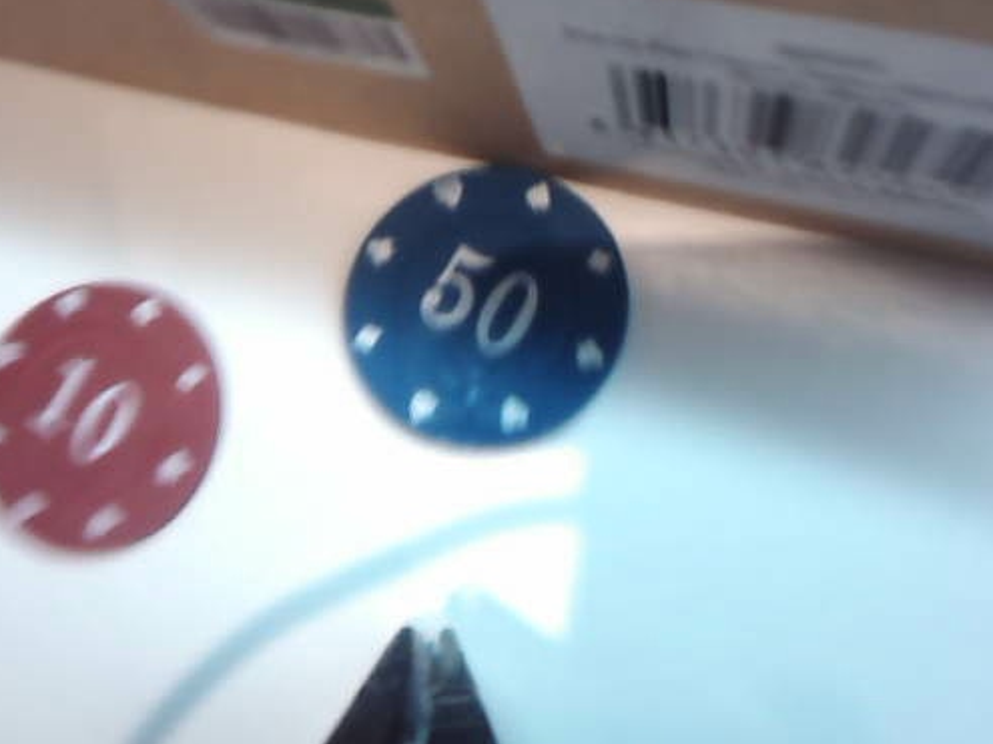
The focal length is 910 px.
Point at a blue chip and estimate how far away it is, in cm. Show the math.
Location: (488, 287)
Opposite edges: (346, 305), (626, 305)
Size in pixels = 626 − 346 = 280 px
True size ≈ 3.8 cm
Distance = focal length × true size ÷ size in pixels = 910 × 3.8 ÷ 280 = 12.3 cm
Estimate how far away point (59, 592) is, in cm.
12.5
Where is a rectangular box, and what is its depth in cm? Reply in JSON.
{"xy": [853, 39], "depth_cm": 7.0}
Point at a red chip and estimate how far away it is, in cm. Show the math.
Location: (95, 418)
Opposite edges: (68, 549), (125, 286)
Size in pixels = √((125 − 68)² + (549 − 286)²) = 269 px
True size ≈ 3.7 cm
Distance = focal length × true size ÷ size in pixels = 910 × 3.7 ÷ 269 = 12.5 cm
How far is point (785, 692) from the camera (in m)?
0.10
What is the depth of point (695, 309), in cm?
11.5
